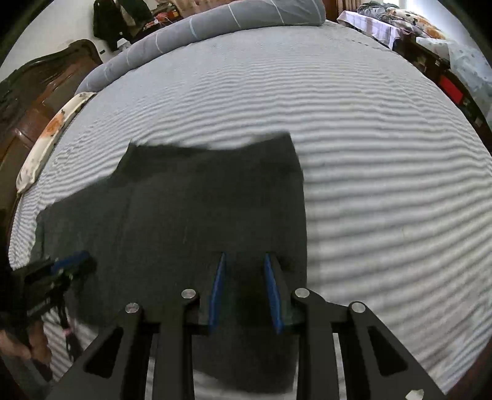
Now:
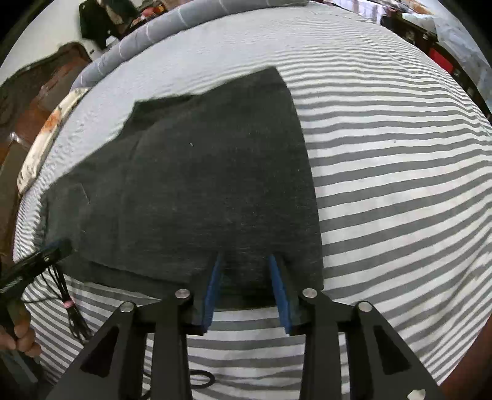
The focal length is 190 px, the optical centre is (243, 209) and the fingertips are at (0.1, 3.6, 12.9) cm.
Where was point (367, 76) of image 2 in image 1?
[388, 135]
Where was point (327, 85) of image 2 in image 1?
[343, 151]
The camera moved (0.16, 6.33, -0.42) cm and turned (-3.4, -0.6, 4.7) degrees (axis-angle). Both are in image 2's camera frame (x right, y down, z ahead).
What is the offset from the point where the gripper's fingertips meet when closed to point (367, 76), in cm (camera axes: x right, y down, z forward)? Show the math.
In image 1: (388, 135)
Lens distortion: too large to triangulate
Depth by eye ~ 15.9 cm
Right of the camera ~ 16.1 cm
Down from the camera ~ -17.2 cm
From the fingertips = (right, down, depth) - fingertips = (16.1, -17.2, 15.9) - (0.1, 3.6, 12.9) = (16.0, -20.8, 3.0) cm
Between the fingers? no
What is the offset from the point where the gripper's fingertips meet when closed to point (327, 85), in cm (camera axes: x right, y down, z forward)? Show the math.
In image 1: (343, 151)
Lens distortion: too large to triangulate
Depth by eye ~ 16.5 cm
Right of the camera ~ 9.5 cm
Down from the camera ~ -14.0 cm
From the fingertips = (right, down, depth) - fingertips = (9.5, -14.0, 16.5) - (0.1, 3.6, 12.9) = (9.4, -17.6, 3.6) cm
Between the fingers? no
